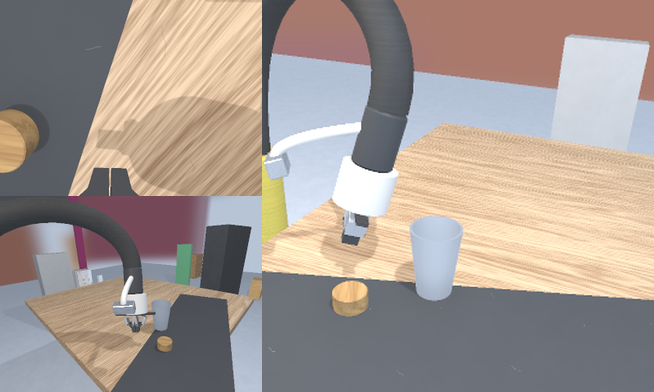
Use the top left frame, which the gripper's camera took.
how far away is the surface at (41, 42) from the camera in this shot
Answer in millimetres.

134 millimetres

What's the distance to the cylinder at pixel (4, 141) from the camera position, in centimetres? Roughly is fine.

13 centimetres

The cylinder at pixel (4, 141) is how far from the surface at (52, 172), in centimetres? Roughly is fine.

5 centimetres

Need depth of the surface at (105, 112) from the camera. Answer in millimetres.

150 millimetres

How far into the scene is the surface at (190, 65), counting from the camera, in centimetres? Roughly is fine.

14 centimetres

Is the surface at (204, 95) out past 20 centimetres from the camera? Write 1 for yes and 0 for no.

0

